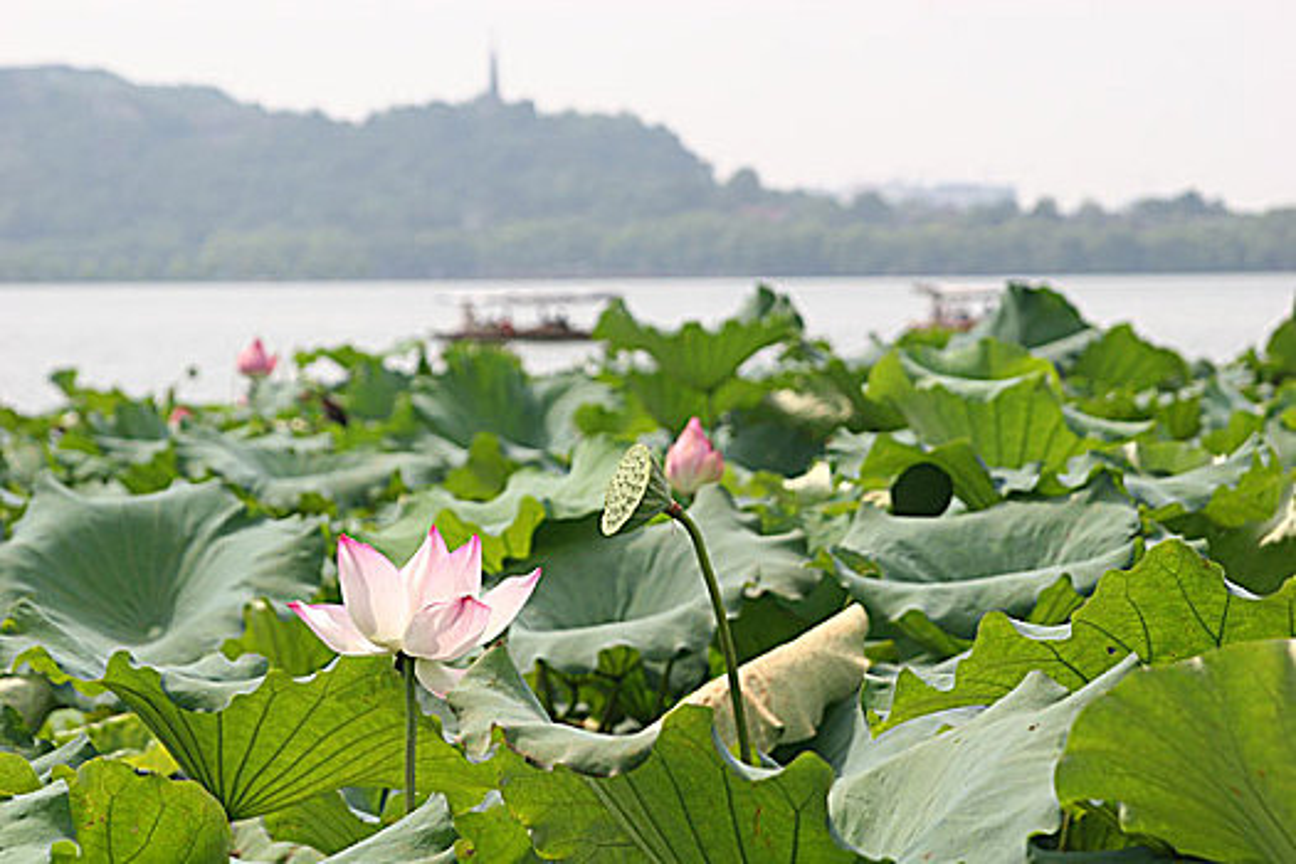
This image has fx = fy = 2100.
distance from the lotus stem at <722, 630> to point <1038, 736> is roughly 0.31 meters
distance from the pink lotus flower at <415, 606> to the pink petal at <373, 593> is roughly 0.04 meters
distance from the lotus seed pod at <635, 492> to point <919, 598> is roughly 0.64 meters
distance from point <475, 699> to point <638, 467> is roughly 0.22 meters
The lotus stem at <722, 630> is at a depth of 1.66 meters.
The lotus seed pod sits 1.62 meters from the camera.
The depth of the pink petal at <373, 593> is 1.74 meters.
